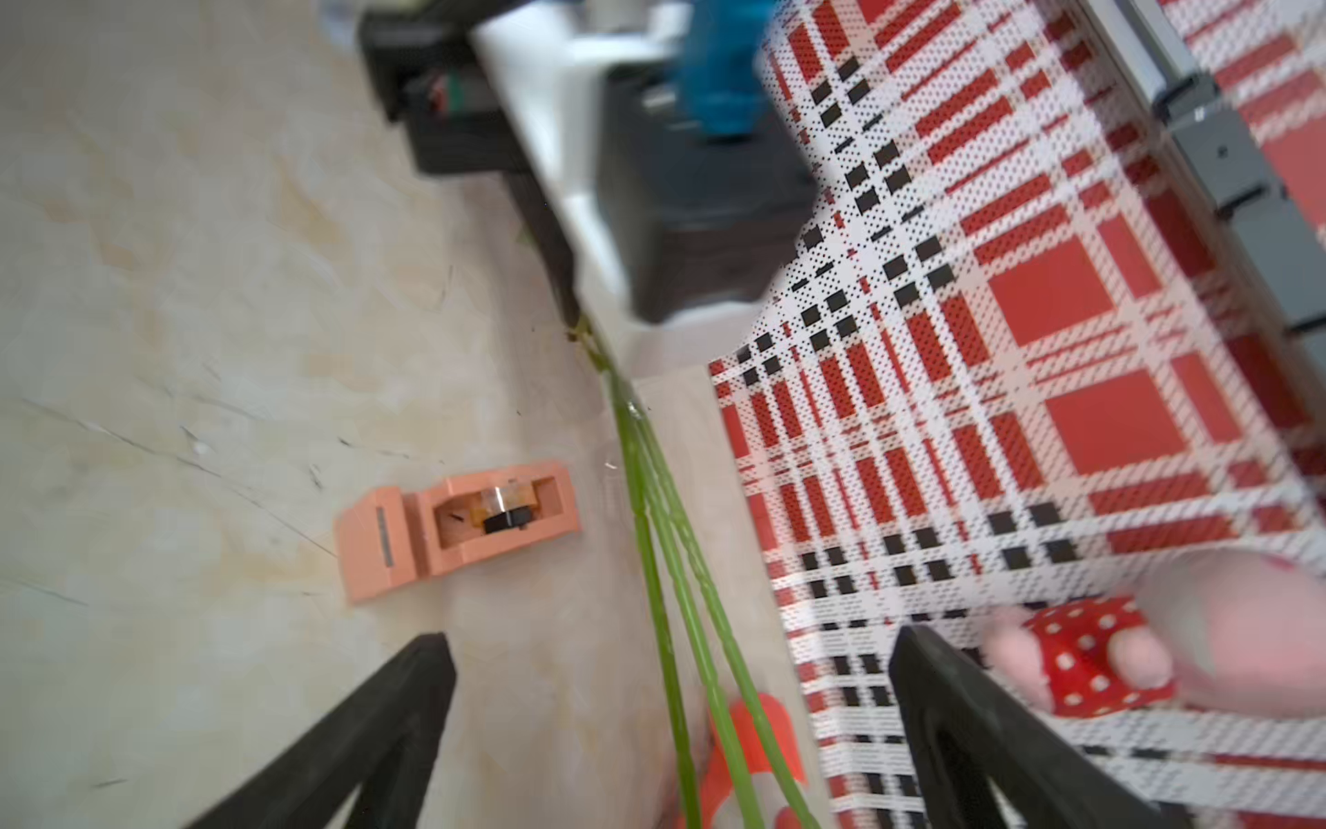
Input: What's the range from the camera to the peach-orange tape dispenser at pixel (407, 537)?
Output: ~21.6 cm
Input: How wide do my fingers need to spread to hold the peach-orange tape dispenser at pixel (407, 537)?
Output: ~4.5 cm
